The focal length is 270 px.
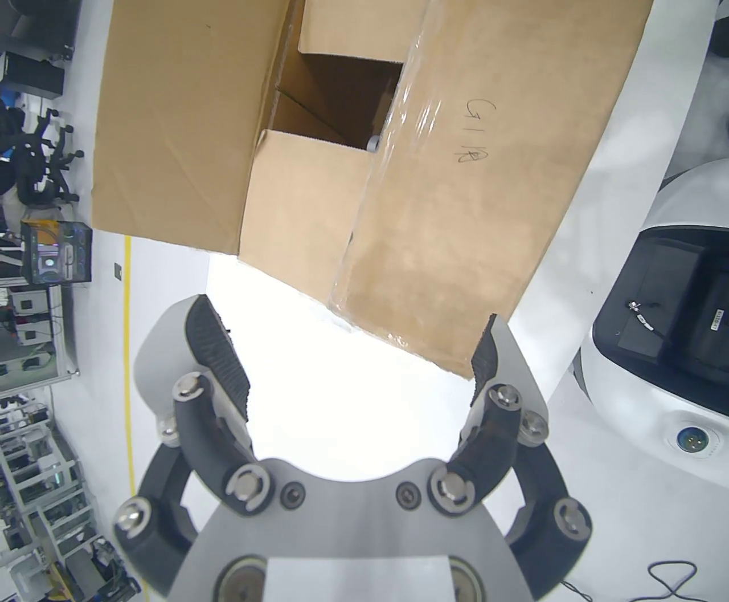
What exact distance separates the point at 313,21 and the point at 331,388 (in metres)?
0.435

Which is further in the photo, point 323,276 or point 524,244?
point 323,276

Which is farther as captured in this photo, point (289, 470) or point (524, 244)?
point (524, 244)

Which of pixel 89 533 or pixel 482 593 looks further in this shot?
pixel 89 533

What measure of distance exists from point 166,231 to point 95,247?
272.3 cm

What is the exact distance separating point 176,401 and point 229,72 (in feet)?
0.807

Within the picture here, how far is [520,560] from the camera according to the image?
56mm

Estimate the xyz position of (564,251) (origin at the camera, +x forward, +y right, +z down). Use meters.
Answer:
(0.277, 0.220, -0.055)

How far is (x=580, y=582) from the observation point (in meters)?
0.818

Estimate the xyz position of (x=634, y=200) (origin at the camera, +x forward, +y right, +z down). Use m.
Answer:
(0.243, 0.271, -0.099)

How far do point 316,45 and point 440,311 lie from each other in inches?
8.97

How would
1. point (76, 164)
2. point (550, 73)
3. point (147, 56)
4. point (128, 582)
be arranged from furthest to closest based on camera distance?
1. point (128, 582)
2. point (76, 164)
3. point (147, 56)
4. point (550, 73)

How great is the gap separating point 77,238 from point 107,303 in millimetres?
581

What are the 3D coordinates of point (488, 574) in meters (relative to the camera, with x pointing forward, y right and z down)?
(0.047, 0.025, 0.051)

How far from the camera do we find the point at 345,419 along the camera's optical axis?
0.439 meters

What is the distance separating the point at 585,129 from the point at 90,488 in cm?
536.4

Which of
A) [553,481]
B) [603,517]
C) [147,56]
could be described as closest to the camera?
[553,481]

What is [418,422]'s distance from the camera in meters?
0.383

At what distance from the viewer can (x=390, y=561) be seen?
0.048m

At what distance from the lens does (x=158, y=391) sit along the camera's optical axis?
0.262ft

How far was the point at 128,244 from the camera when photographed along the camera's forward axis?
1.854 m

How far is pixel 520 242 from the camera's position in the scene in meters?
0.154

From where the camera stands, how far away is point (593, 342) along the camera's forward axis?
21.05 inches
